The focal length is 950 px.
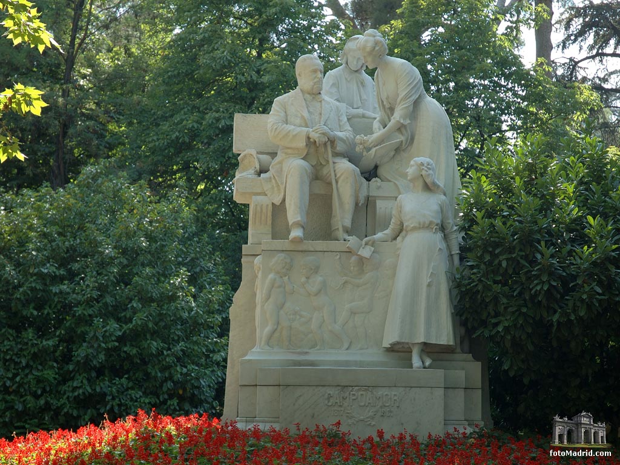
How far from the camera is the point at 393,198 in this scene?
10.6m

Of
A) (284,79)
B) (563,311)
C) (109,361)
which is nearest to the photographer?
(563,311)

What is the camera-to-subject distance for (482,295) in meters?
9.45

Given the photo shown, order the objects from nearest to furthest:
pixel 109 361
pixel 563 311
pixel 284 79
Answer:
pixel 563 311 → pixel 109 361 → pixel 284 79

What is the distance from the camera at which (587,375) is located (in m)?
10.1

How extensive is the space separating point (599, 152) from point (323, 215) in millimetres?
3074

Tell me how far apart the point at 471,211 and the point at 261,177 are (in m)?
2.35

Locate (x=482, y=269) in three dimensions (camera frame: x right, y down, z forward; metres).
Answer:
(1.72, 0.37, 9.52)

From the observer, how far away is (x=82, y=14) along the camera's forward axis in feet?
75.9

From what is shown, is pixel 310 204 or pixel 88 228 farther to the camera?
pixel 88 228

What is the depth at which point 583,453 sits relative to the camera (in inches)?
340

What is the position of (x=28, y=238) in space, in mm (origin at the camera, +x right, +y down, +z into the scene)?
(-4449, 100, 15055)

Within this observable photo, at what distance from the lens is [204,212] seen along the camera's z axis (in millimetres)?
19266

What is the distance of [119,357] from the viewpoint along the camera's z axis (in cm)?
1500

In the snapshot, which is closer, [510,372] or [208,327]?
[510,372]

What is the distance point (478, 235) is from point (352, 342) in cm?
168

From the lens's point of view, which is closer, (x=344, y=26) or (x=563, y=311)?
(x=563, y=311)

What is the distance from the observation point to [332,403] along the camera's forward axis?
926 centimetres

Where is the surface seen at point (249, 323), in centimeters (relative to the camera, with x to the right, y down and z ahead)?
(-68, 102, 1070)

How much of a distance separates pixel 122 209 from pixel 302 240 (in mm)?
6986

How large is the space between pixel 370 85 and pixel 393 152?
4.56 feet

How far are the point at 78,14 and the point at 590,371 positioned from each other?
16446 mm

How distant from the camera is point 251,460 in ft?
25.7
